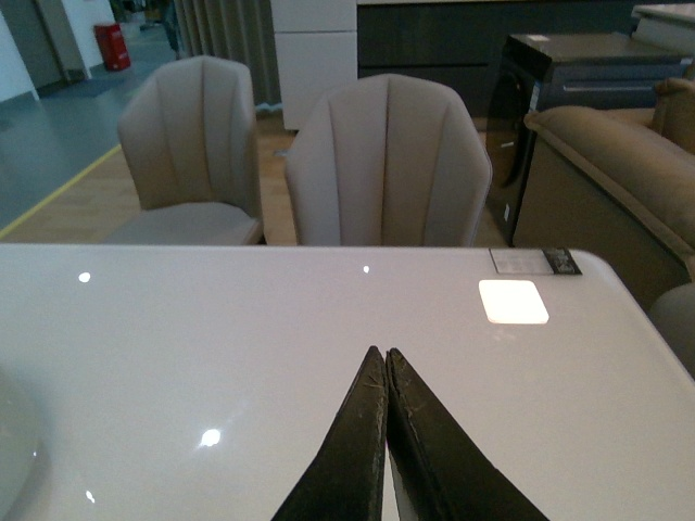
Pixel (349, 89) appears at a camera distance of 97.3 cm.
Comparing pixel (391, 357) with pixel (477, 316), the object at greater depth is pixel (477, 316).
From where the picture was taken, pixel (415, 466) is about 7.1 cm away.
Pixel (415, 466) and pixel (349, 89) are 100.0 cm apart.
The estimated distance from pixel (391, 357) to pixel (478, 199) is 92.9 cm.
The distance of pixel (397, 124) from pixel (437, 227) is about 25.6 cm.
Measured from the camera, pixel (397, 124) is 98.8 cm away.
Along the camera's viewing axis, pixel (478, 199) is 96.4 cm out.
